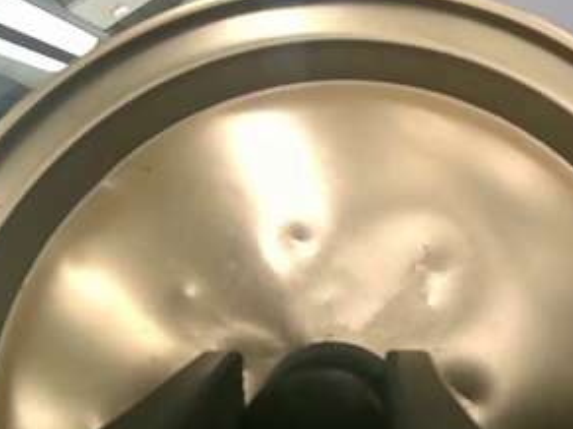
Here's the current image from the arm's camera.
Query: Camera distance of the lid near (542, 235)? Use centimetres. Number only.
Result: 13.9
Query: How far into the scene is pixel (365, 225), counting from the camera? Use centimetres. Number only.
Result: 14.4
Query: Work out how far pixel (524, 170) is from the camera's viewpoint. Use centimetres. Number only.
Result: 14.2
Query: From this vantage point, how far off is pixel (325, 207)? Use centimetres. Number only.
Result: 14.5
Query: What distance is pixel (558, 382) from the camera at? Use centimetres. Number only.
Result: 13.6
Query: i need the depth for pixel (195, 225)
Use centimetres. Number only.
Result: 14.8
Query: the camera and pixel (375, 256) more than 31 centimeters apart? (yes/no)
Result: no
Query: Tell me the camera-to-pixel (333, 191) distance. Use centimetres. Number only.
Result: 14.5
